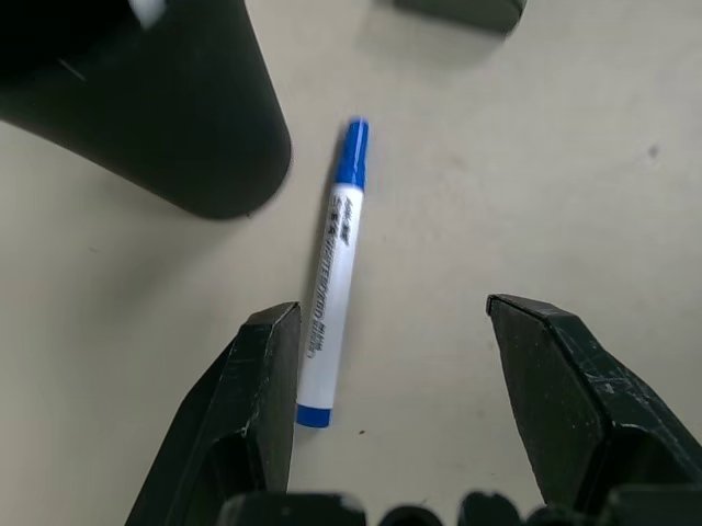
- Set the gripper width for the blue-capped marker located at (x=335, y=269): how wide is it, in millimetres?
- About 13 mm
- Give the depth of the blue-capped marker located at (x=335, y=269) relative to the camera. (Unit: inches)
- About 6.7 in
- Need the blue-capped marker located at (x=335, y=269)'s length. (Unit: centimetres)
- About 12.4 cm
